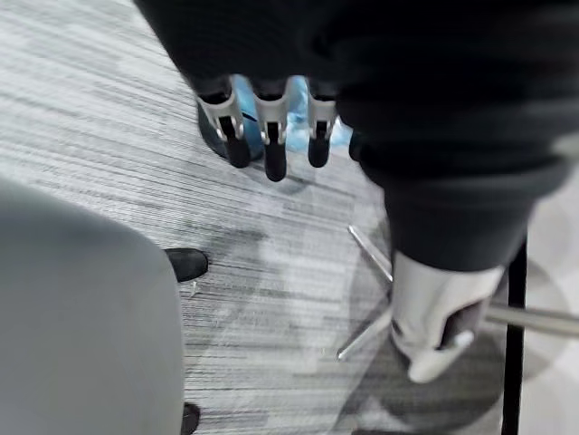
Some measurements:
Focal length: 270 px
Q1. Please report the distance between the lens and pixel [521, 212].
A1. The depth is 4.6cm.

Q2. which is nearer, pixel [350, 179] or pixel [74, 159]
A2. The closer one is pixel [74, 159].

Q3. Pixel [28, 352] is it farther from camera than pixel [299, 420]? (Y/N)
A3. N

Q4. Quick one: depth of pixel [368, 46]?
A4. The depth is 4.1cm.

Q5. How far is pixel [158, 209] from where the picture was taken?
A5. 52.8cm or so.

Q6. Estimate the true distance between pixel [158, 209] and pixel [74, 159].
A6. My estimate is 15.9cm.

